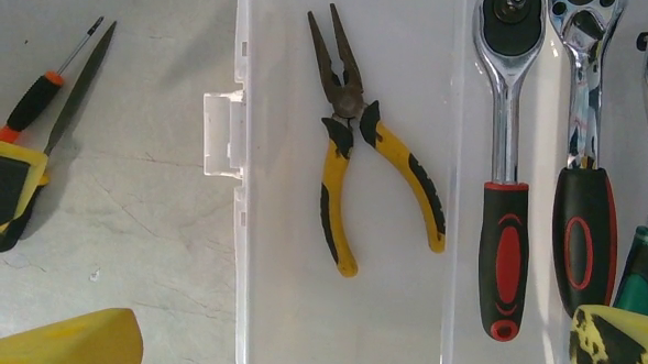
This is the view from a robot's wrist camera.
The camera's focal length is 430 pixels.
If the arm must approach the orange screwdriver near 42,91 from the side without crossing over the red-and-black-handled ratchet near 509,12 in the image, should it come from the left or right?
left
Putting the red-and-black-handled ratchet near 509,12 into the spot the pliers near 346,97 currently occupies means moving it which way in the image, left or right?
left
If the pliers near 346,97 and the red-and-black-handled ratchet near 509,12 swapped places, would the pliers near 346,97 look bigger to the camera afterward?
yes
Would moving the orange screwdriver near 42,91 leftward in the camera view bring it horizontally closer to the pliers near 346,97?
no
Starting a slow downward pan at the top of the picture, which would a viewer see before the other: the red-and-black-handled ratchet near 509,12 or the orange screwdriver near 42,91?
the red-and-black-handled ratchet
